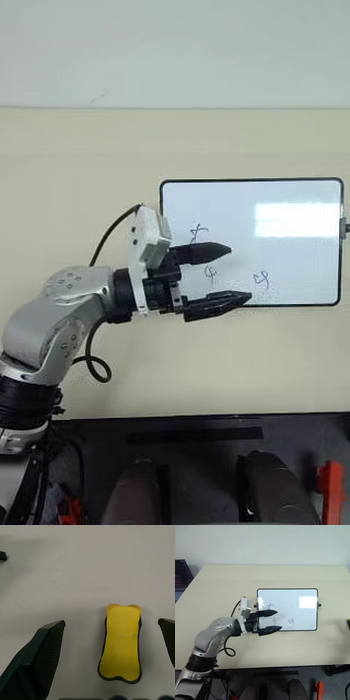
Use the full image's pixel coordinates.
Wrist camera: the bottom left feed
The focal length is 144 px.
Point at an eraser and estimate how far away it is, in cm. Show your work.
Location: (122, 642)
Opposite edges: (119, 680), (123, 605)
Size in the image = √((123 − 119)² + (680 − 605)²) = 75 px
Actual size ≈ 6.8 cm
Distance from the camera = focal length × actual size ÷ size in the image = 144 × 6.8 ÷ 75 = 13.1 cm
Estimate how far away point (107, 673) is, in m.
0.12
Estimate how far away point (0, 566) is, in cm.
21.6
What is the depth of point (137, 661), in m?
0.12
